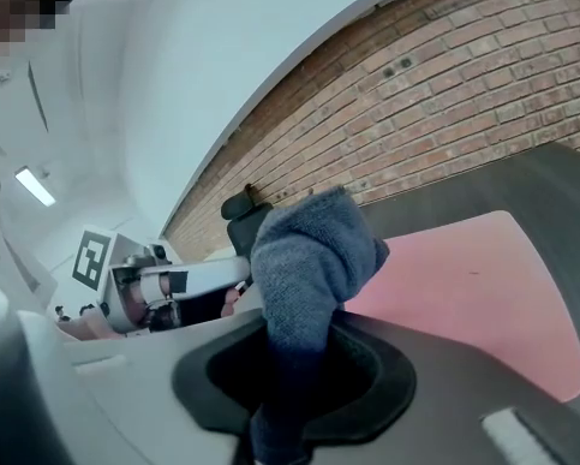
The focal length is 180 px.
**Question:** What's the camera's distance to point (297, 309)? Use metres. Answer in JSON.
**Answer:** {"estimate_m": 0.077}

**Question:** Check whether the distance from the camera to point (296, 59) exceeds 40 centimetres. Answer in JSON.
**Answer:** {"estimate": true}

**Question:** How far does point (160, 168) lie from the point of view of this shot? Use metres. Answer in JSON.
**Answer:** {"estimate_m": 1.532}

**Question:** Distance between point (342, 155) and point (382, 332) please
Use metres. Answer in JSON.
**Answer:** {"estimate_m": 0.766}

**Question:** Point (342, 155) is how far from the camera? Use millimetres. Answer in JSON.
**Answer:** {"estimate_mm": 714}

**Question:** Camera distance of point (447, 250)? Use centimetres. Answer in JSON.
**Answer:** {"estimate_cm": 30.5}

